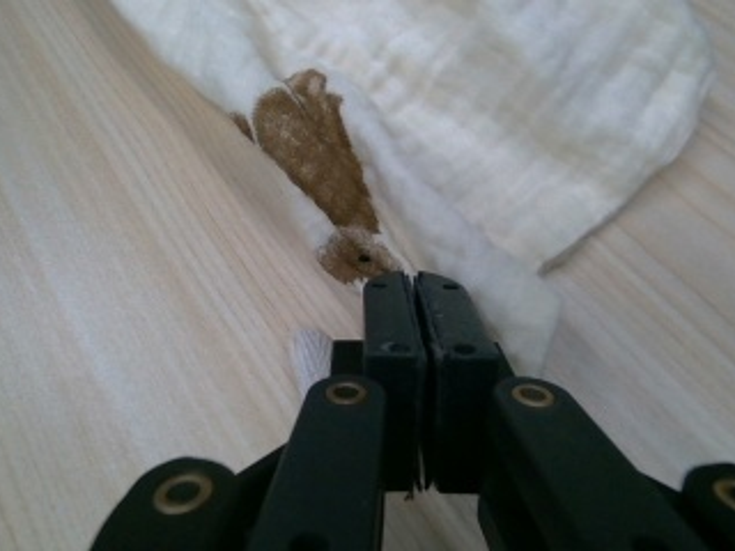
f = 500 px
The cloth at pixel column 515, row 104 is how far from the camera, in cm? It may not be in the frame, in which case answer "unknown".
12.1

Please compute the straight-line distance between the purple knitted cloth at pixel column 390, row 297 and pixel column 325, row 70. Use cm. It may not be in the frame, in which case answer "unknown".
unknown

